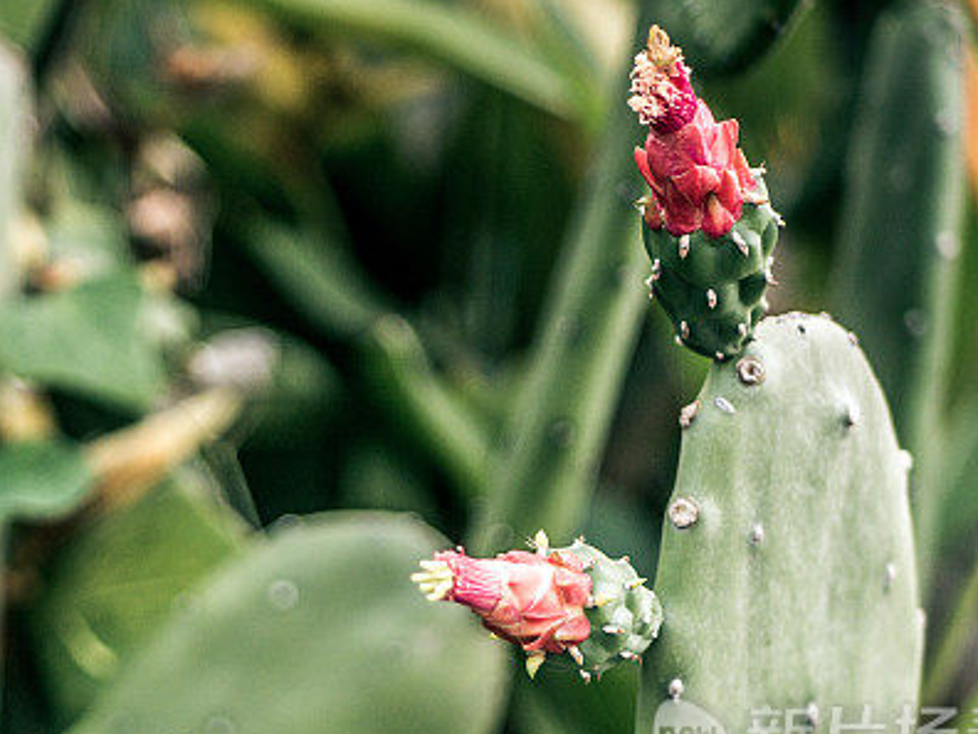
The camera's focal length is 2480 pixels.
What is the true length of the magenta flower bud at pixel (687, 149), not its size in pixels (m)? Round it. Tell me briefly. I make the magenta flower bud at pixel (687, 149) about 0.04m.
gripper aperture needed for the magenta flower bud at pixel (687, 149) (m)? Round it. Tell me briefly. About 0.02m across.
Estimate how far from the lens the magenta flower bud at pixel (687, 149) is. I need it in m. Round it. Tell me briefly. About 0.46m from the camera.
